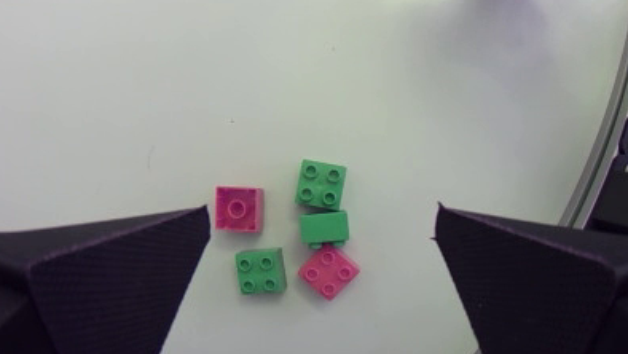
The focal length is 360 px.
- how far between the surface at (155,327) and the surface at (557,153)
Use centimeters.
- 30.3 cm
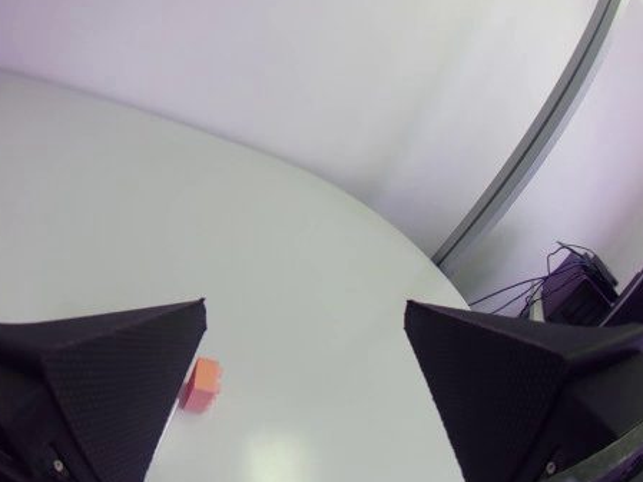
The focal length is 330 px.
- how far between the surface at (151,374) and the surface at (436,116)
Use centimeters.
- 82.9 cm
